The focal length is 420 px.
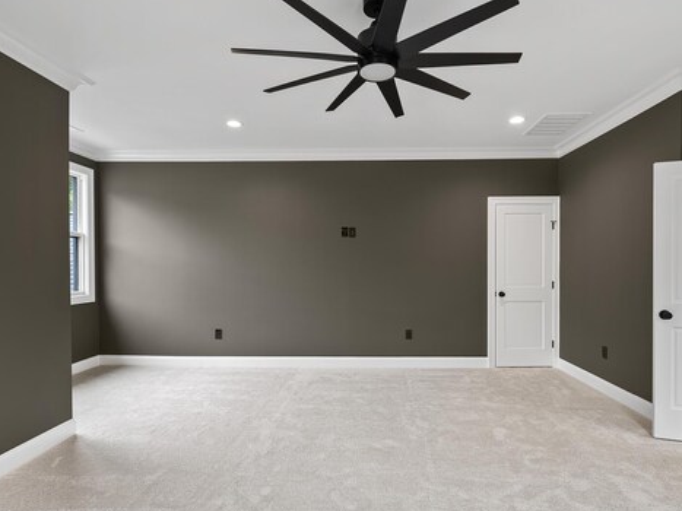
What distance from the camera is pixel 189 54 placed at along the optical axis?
2927 millimetres

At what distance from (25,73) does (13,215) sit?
0.95 metres

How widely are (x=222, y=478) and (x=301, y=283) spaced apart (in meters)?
3.00

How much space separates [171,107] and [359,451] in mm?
3341

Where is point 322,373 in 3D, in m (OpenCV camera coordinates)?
(-0.22, 1.41, 4.95)

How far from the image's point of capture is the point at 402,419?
3.38 metres

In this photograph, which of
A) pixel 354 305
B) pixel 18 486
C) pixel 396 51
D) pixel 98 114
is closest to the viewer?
pixel 396 51

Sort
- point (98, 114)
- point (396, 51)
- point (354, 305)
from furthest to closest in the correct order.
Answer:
point (354, 305), point (98, 114), point (396, 51)

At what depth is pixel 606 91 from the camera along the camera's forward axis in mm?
3399

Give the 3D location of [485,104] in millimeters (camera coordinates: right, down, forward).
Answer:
(1291, -1336, 3690)

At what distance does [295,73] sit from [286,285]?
111 inches

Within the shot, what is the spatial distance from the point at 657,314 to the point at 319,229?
3.60 m

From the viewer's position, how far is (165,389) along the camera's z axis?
4388mm

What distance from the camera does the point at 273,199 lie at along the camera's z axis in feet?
17.6

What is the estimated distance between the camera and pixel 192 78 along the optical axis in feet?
10.8

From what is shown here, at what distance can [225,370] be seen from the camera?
5169 mm

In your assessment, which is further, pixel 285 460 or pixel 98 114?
pixel 98 114

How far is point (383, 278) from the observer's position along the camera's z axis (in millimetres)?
5246

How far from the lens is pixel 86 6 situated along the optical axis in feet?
7.95

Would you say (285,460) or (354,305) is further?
(354,305)

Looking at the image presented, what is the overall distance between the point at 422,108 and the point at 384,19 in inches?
84.5

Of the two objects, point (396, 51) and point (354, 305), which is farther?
point (354, 305)

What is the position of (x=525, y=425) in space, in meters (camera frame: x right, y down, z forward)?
(1.48, 1.36, 3.22)
